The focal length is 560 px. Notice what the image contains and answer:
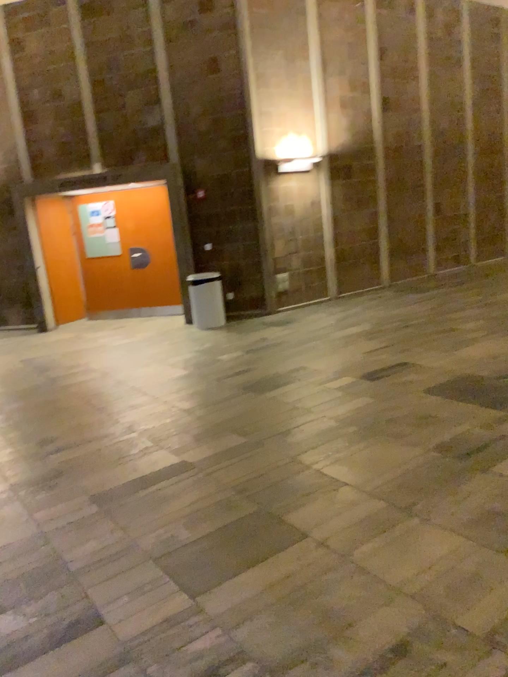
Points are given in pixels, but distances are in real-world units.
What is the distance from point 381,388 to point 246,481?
1.63m

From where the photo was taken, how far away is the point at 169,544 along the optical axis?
2.50 m

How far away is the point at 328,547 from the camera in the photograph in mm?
2373

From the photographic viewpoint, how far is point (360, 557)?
2279 mm

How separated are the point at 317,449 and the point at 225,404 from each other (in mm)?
1142

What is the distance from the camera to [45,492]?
317 cm

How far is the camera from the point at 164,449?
3594mm

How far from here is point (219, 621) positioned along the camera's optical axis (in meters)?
2.01

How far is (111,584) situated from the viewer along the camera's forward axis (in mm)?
2273

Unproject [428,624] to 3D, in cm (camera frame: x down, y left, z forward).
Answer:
(98, -59, 189)

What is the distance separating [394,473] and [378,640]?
119cm

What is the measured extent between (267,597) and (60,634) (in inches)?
29.8

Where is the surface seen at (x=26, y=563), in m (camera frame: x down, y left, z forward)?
(1.03, 1.01, 2.50)

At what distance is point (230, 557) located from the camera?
2369 mm

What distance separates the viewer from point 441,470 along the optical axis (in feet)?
9.59

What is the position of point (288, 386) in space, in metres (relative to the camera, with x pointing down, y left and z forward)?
(0.45, -0.29, 4.56)

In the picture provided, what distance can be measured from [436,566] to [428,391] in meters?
2.05
